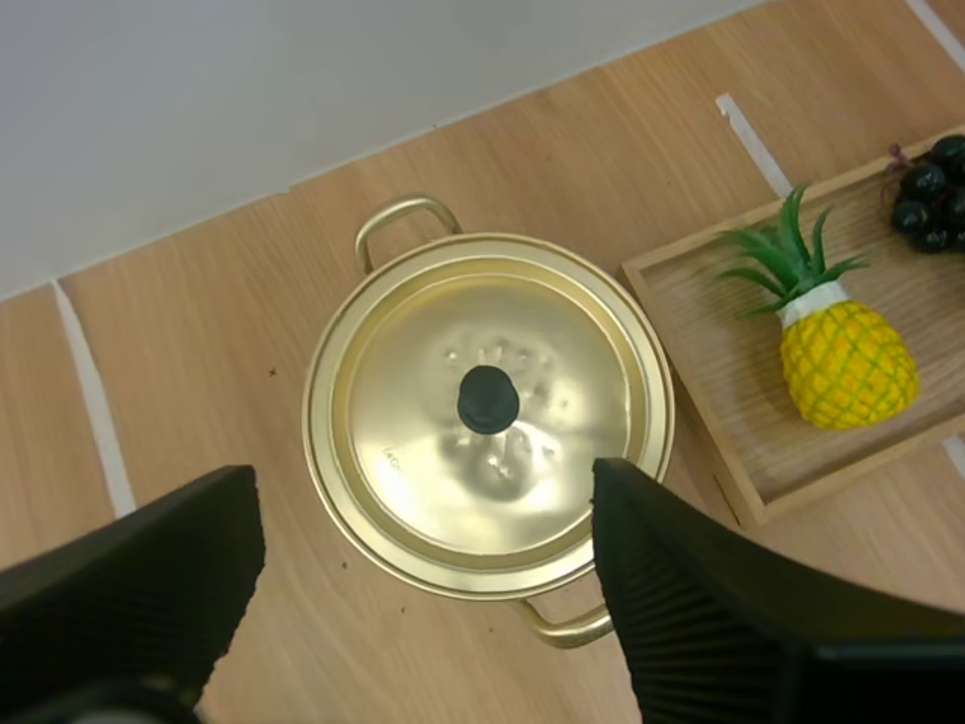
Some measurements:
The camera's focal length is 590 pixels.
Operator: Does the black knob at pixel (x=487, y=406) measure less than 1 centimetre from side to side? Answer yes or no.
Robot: no
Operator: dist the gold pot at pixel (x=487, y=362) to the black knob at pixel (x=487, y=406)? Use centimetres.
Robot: Best guess: 3.4 centimetres.
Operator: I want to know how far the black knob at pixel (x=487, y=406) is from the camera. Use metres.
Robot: Roughly 0.245 metres.
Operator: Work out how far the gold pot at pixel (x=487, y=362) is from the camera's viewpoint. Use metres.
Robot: About 0.274 metres.
